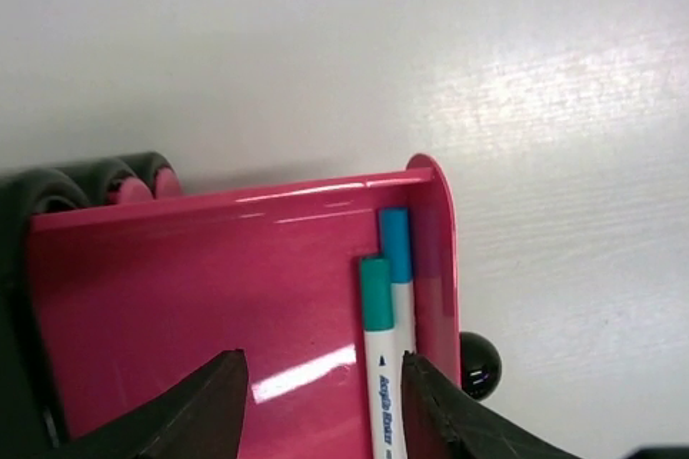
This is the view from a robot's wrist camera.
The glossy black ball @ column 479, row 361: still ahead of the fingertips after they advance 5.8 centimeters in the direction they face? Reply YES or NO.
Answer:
NO
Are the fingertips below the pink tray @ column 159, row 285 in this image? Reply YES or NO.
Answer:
YES
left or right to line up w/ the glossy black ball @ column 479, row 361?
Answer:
right
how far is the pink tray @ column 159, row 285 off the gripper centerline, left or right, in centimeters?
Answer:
6.2 to the left
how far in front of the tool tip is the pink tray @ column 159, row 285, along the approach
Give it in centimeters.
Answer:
5.6
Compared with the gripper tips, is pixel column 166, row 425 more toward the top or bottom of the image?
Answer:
bottom
